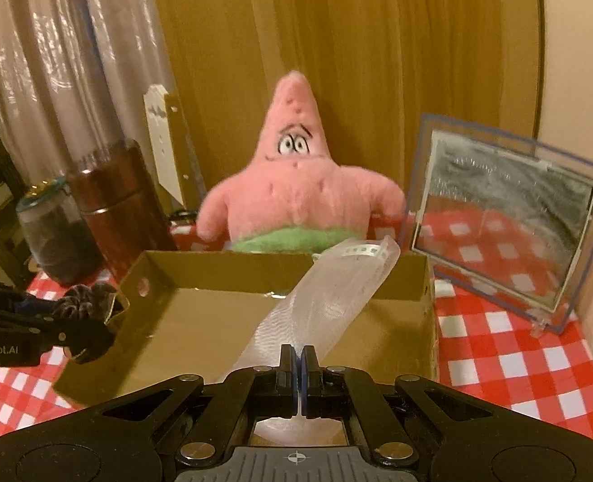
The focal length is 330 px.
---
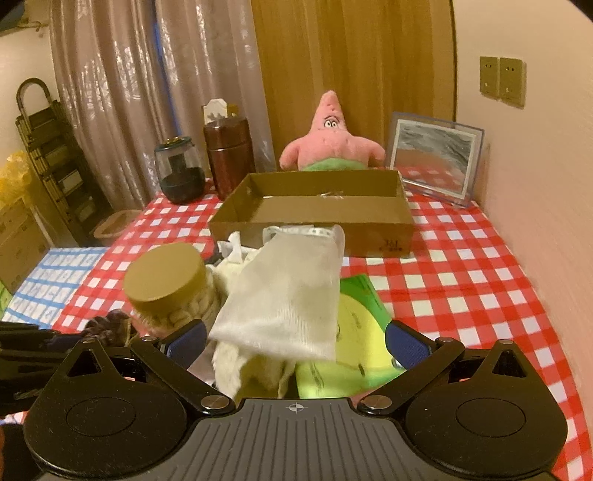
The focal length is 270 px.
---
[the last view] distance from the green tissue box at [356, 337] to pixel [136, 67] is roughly one hundred ninety-two centimetres
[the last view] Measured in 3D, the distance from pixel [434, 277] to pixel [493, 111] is thirty-eight centimetres.
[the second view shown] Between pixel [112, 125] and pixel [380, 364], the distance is two hundred ten centimetres.
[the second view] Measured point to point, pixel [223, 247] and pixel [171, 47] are one hundred fifty-three centimetres apart.
